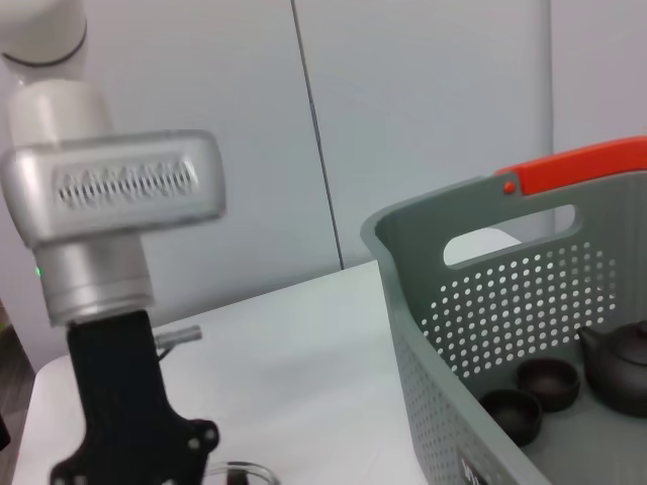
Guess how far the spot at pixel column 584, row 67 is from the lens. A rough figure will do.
around 69cm
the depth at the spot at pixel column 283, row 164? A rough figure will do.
around 70cm
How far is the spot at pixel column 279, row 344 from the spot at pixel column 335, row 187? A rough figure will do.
around 21cm
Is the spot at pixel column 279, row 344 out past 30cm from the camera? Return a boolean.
true
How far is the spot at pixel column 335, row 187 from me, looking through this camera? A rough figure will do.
around 73cm
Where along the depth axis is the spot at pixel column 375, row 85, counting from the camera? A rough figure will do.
around 70cm
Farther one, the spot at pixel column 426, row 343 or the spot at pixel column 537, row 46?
the spot at pixel column 537, row 46
